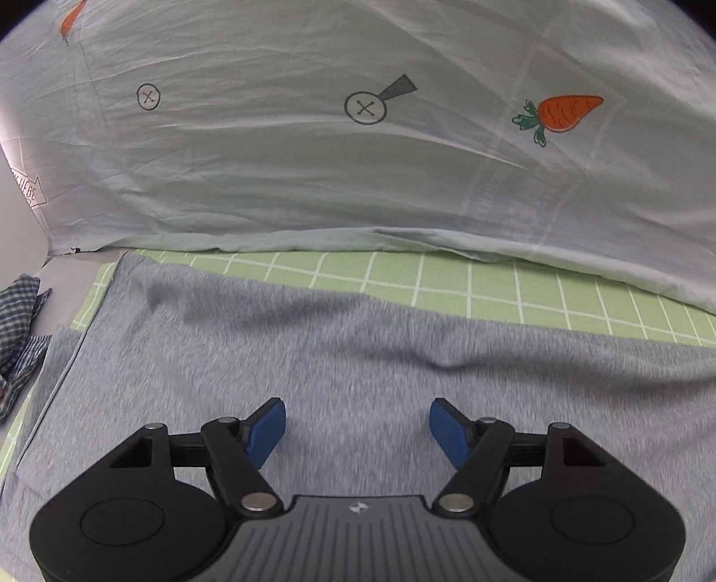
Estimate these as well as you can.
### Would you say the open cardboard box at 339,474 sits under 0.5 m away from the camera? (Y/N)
No open cardboard box visible

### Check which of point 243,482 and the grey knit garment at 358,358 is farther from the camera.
The grey knit garment at 358,358

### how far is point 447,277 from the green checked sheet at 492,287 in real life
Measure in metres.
0.031 m

